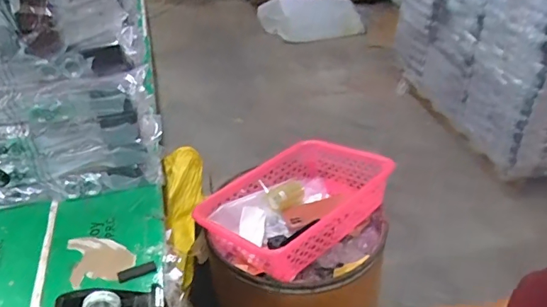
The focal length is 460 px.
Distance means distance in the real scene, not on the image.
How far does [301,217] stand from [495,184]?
0.92 meters

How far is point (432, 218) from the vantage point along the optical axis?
1.50 m

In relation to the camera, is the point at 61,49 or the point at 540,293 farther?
the point at 61,49

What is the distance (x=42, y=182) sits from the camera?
2.201 feet

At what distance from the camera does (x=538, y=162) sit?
4.558 feet

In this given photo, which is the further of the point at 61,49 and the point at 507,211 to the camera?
the point at 507,211

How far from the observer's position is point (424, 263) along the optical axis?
1.33m

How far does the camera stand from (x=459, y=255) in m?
1.37

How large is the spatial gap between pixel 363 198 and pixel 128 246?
44.7 centimetres

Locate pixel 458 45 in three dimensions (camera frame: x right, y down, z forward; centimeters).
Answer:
(68.3, -40.0, 172.1)

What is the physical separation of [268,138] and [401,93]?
0.64 meters

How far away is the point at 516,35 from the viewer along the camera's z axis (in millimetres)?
1287

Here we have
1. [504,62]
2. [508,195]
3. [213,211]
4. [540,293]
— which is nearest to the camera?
[540,293]

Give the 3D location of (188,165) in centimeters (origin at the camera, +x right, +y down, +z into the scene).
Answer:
(-21.6, 3.1, 117.5)

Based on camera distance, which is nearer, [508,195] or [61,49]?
[61,49]

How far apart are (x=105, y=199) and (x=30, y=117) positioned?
15.9 centimetres

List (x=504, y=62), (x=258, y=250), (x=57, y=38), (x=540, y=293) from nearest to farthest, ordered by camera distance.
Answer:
(x=540, y=293)
(x=57, y=38)
(x=258, y=250)
(x=504, y=62)

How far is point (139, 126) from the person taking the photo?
664mm

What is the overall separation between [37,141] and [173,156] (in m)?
0.57

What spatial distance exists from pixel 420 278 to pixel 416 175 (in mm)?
461

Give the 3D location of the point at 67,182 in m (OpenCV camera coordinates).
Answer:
(-0.304, 0.043, 0.686)

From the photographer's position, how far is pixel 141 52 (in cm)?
94.3

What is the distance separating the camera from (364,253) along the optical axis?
0.87 meters
